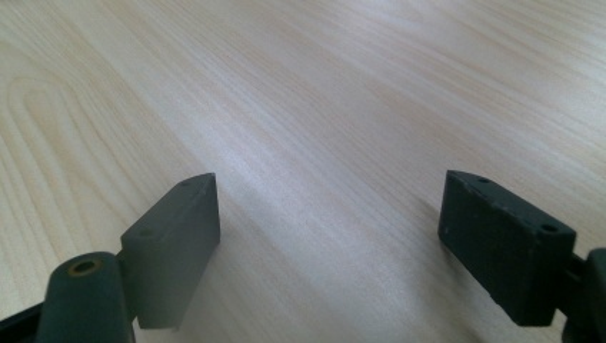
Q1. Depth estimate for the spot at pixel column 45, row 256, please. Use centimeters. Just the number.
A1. 10.4

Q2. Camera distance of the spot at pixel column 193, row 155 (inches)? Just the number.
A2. 4.8

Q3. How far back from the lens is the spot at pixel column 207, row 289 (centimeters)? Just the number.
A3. 9.8

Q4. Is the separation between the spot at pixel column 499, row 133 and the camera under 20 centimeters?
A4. yep

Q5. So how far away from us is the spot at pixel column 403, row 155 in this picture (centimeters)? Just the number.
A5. 12.1

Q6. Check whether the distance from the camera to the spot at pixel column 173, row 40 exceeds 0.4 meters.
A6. nope

